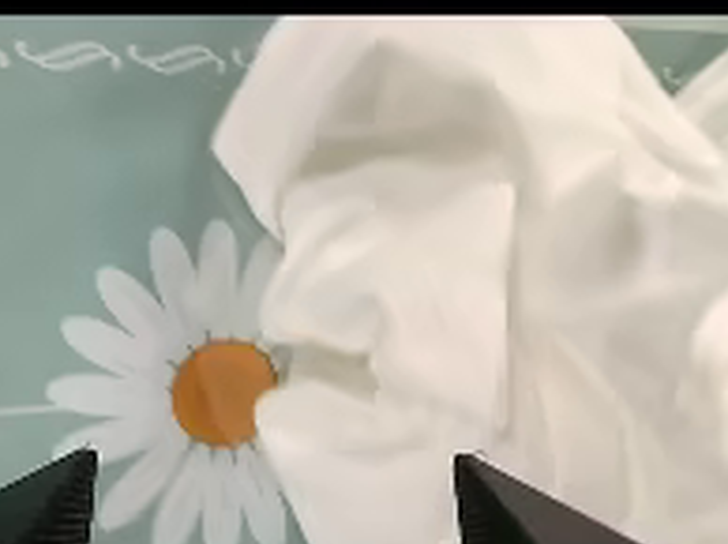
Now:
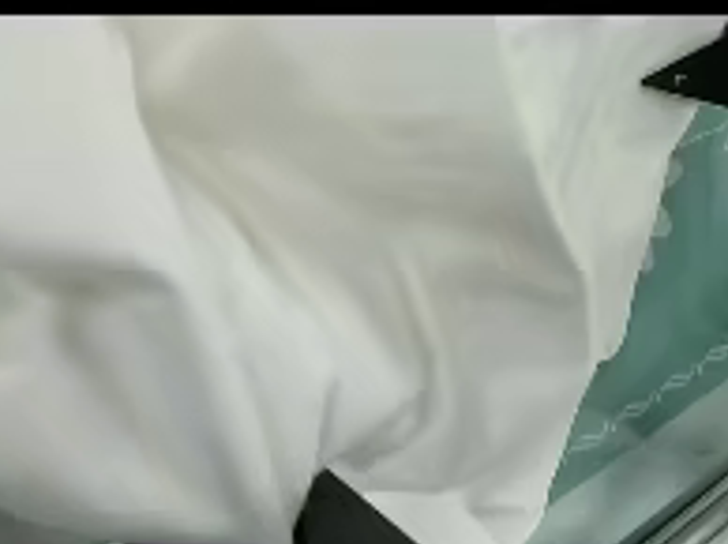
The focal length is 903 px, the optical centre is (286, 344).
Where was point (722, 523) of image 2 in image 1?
out of view
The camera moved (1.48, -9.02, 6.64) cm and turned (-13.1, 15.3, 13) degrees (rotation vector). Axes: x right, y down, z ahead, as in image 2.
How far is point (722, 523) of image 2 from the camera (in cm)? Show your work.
Same point in image 1: out of view, so can't triangulate
Depth by eye ≈ 48.8 cm
